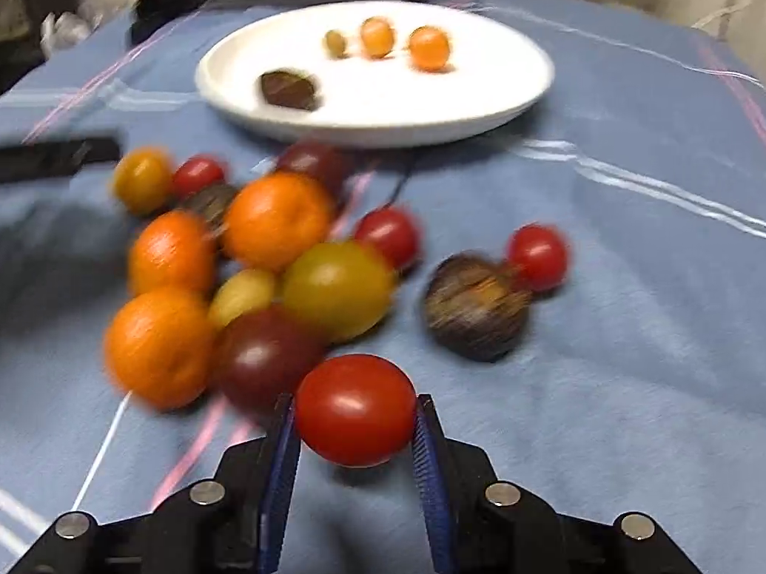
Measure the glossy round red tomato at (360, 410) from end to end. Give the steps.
Real size ≈ 3.0 cm
Edge pixels: (295, 410), (416, 410)
Apparent size = 416 - 295 = 121 px
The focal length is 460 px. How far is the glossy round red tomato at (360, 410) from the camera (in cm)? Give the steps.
Distance = focal length × real size / apparent size = 460 × 3.0 / 121 = 11.4 cm
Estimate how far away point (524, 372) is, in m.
0.168
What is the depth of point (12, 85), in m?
1.312
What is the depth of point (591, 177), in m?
0.245
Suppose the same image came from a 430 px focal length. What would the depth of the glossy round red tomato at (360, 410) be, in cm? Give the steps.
Distance = focal length × real size / apparent size = 430 × 3.0 / 121 = 10.7 cm
